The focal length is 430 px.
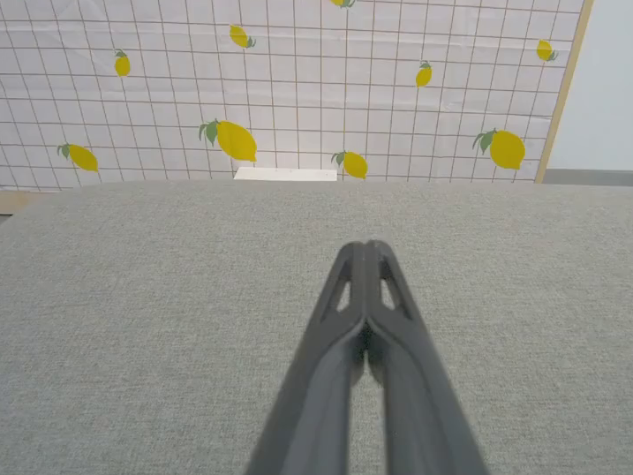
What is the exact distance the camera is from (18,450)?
20.1 cm

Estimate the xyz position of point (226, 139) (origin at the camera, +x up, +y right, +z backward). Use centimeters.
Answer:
(19.8, -18.0, -87.3)

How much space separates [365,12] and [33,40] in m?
0.591

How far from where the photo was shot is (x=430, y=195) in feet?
1.271

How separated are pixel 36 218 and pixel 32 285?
11.1 cm

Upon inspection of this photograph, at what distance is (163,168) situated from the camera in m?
0.915

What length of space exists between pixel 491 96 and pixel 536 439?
2.416 ft

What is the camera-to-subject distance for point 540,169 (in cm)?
86.5

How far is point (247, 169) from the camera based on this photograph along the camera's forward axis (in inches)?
35.38

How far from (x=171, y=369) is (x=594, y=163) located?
1146mm

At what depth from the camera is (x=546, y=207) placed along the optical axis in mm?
366

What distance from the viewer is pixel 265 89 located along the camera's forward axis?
81.3 centimetres

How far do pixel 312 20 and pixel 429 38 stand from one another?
8.21 inches

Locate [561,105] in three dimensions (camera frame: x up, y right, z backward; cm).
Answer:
(25.4, 46.9, -79.1)

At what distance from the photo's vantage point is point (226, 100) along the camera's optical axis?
2.713ft

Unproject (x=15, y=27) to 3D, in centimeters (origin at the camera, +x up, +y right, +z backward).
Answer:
(37.2, -53.3, -77.3)

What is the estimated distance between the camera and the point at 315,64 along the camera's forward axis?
30.75 inches

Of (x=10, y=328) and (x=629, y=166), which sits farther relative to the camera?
(x=629, y=166)

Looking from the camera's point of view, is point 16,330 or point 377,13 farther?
point 377,13

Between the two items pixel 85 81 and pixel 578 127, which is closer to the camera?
pixel 85 81

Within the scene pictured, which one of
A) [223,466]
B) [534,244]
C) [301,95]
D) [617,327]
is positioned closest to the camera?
[223,466]

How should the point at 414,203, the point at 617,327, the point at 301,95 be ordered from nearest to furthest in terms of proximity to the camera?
the point at 617,327 → the point at 414,203 → the point at 301,95

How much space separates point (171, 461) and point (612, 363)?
0.227m
